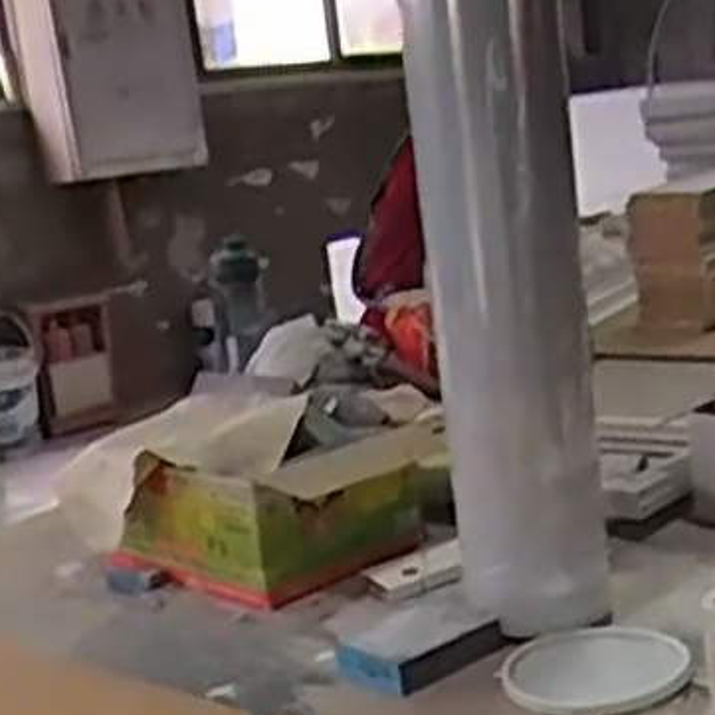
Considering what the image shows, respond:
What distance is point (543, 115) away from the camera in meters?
0.881

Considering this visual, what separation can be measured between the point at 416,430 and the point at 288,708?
0.370 metres

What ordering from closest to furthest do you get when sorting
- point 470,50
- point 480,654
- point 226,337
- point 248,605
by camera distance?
point 470,50 → point 480,654 → point 248,605 → point 226,337

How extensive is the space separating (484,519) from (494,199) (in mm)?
240

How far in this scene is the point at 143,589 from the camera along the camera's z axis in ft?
3.860

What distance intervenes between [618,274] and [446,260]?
1137 mm

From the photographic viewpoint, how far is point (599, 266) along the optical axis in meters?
2.080

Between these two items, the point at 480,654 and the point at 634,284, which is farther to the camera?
the point at 634,284

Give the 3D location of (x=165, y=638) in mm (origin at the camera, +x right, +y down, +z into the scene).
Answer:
(-152, 223, 1083)

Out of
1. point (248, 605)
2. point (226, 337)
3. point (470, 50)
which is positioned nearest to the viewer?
point (470, 50)

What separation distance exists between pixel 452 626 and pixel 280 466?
230 mm

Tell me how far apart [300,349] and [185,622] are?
649mm

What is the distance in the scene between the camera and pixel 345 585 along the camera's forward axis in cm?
113.4

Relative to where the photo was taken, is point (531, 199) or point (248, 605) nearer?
point (531, 199)

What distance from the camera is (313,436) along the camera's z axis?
1.178 m

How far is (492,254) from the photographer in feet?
3.016

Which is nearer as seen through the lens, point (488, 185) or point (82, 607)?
point (488, 185)

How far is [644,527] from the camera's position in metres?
1.182

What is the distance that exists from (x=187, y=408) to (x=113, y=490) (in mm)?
143

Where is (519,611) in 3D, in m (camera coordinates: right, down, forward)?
(0.121, 0.188, 1.003)

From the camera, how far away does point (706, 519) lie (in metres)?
1.187

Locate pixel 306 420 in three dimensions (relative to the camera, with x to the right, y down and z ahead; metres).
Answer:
(-0.044, 0.055, 1.187)

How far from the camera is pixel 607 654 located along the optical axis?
933 mm
